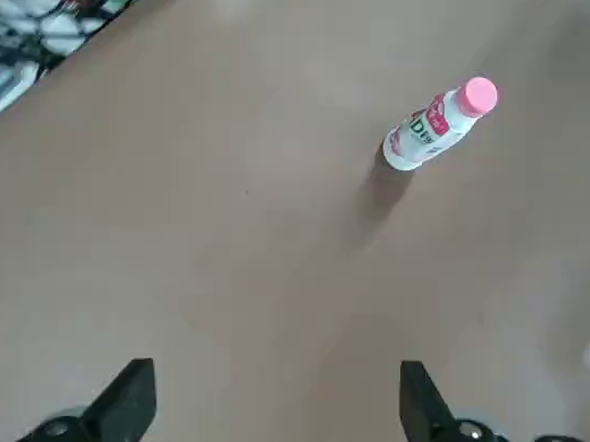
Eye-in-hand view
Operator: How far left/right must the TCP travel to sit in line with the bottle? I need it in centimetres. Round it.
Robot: 16 centimeters right, roughly.
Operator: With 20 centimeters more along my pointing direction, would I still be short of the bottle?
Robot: yes
